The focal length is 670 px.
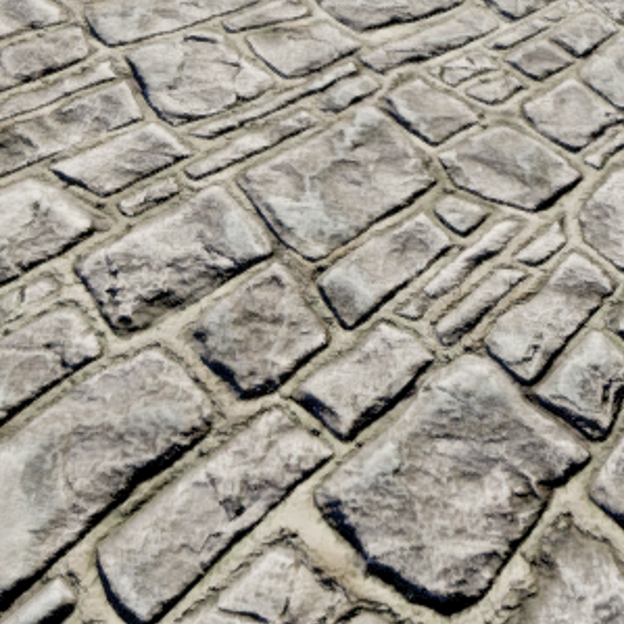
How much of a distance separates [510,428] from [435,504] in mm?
387

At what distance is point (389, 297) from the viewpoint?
2.57 m

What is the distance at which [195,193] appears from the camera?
2761 millimetres

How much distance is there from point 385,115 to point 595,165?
3.54 ft

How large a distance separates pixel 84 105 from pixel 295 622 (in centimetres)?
221

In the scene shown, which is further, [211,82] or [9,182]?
[211,82]

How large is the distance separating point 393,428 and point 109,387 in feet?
3.02

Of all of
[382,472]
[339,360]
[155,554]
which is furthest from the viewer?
[339,360]

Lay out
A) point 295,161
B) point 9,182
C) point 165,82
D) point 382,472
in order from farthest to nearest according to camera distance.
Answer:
point 165,82, point 295,161, point 9,182, point 382,472

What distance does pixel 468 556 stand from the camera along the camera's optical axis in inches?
82.1

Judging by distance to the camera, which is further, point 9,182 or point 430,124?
point 430,124

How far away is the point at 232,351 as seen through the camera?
2.39m

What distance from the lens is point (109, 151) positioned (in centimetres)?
284

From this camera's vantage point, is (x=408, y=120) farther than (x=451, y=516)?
Yes

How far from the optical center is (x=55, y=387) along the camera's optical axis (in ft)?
7.50

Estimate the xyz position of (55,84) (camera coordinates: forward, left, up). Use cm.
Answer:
(302, 110, 101)

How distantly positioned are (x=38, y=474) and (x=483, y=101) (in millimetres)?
2523

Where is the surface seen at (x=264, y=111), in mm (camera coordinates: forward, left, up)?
(3059, 211, 931)

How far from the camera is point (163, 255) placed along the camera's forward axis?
258 centimetres

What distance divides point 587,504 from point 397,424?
68 centimetres

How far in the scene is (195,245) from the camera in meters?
2.62

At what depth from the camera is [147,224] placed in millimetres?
2656

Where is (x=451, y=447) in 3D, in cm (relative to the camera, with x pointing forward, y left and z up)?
(226, -48, -45)
